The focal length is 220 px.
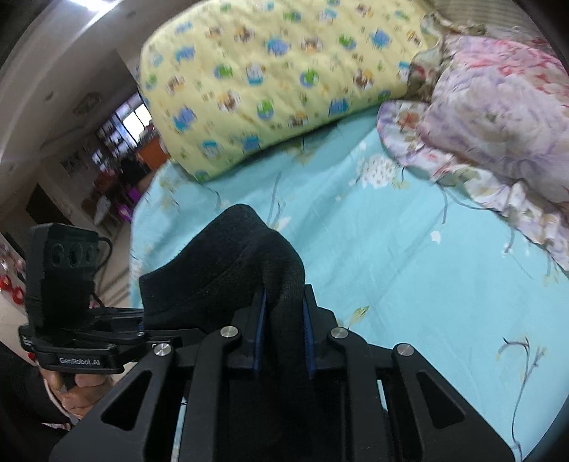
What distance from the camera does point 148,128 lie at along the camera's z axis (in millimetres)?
1922

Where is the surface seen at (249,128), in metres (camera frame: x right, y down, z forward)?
(-0.044, -0.144, 0.270)

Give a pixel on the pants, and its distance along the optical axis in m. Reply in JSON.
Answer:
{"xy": [231, 263], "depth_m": 0.117}

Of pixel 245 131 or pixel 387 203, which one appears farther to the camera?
pixel 245 131

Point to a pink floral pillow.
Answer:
[498,117]

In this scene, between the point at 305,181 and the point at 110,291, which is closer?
the point at 305,181

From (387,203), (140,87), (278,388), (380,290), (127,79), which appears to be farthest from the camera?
(127,79)

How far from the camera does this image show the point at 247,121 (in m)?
0.263

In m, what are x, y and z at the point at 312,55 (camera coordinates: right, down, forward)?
(0.040, -0.242, 0.220)

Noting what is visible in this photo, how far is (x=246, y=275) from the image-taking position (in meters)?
0.116

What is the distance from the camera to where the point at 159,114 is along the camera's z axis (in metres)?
0.243

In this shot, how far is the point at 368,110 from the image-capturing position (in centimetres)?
28.4

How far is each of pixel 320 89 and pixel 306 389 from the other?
0.314 meters

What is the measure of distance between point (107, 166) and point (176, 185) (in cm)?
438.3

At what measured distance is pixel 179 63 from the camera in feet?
0.731

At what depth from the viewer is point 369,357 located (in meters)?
0.063

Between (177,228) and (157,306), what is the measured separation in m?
0.208

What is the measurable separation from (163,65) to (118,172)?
4.249 metres

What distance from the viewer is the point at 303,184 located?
278 millimetres

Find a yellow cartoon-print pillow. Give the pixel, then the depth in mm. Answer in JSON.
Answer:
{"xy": [277, 82], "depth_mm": 240}
